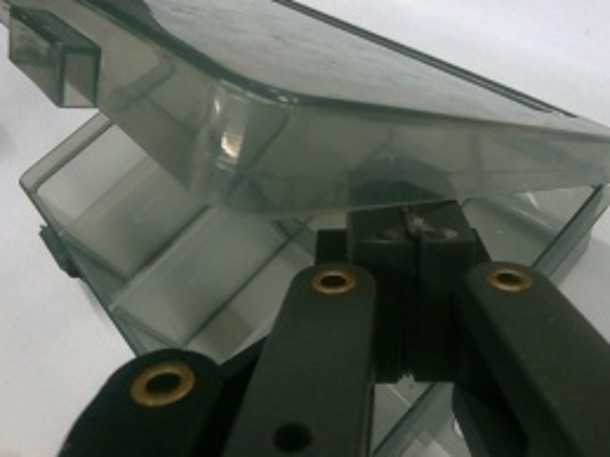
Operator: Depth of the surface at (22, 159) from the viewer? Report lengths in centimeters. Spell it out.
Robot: thirty-two centimetres
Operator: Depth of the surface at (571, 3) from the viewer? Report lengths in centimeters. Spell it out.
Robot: twenty-three centimetres
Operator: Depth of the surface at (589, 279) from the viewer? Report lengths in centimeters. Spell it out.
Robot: sixteen centimetres
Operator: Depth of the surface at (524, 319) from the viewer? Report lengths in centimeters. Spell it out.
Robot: seven centimetres
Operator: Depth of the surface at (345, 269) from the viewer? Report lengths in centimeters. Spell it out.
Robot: eight centimetres
